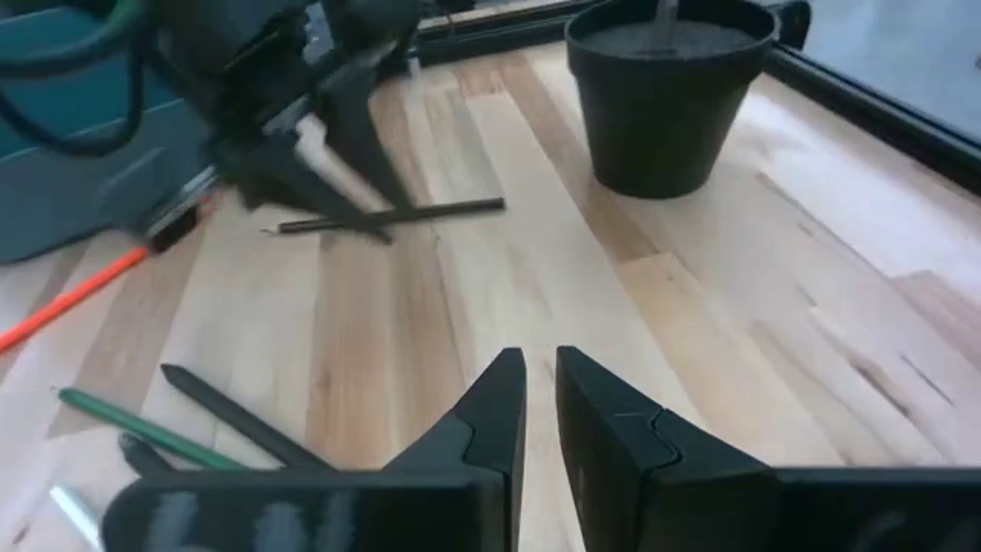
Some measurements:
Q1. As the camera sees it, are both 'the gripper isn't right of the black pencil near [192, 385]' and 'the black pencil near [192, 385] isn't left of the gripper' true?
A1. no

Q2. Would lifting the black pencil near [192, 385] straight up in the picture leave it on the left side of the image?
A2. yes

